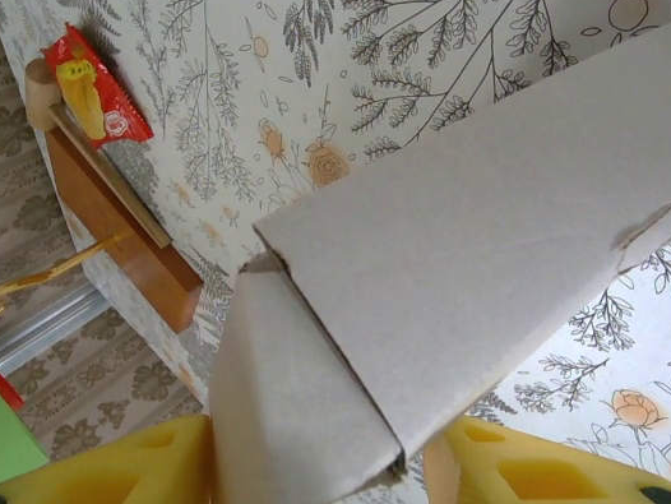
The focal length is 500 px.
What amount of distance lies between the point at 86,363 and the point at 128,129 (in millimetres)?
566

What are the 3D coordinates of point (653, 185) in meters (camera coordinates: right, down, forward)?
(0.053, -0.011, 0.085)

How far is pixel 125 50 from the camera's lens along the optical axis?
1.010ft

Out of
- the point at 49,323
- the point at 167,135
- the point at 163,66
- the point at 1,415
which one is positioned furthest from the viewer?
the point at 49,323

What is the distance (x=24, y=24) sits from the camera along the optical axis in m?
0.40

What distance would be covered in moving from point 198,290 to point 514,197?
1.295 ft

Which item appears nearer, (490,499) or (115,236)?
(490,499)

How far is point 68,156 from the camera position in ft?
1.43

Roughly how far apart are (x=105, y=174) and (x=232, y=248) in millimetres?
150

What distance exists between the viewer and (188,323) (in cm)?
51.0

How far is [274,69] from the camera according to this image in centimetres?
22.7

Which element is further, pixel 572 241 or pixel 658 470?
pixel 658 470

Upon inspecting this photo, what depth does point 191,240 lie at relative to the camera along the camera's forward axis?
0.40 m

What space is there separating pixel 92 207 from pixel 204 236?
170 mm

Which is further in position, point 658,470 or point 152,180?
point 152,180

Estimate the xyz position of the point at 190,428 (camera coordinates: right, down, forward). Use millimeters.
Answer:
(-24, 29, 82)

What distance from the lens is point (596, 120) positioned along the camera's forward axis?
0.303ft

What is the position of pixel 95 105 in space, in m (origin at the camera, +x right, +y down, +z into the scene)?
(-0.171, -0.104, 0.344)

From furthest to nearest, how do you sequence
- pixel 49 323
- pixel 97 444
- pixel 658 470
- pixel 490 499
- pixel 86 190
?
pixel 49 323 → pixel 97 444 → pixel 86 190 → pixel 658 470 → pixel 490 499

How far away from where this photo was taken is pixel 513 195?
80mm

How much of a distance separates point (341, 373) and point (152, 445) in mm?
36

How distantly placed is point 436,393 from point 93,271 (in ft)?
2.48

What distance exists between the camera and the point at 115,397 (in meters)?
0.75
